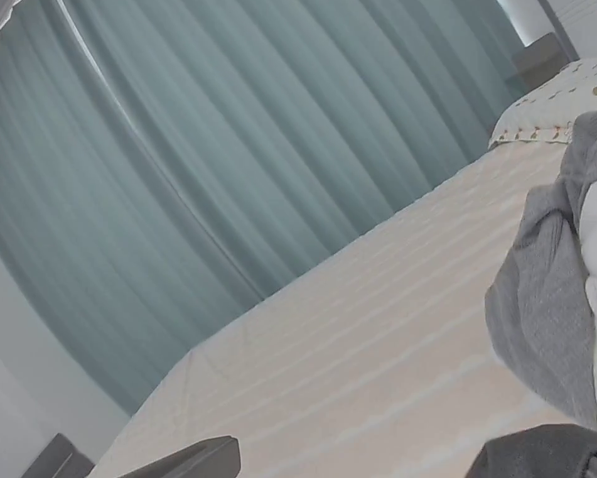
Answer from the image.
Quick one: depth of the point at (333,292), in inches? I'd say 29.5 inches.
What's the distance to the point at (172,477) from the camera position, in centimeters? Depth: 6.4 centimeters.
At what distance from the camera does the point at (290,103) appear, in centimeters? The depth is 141.1 centimeters.
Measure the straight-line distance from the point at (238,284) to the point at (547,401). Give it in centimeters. ~160.2 centimeters
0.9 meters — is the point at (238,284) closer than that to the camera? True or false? False.
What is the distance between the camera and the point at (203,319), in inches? Somewhere near 71.7 inches.
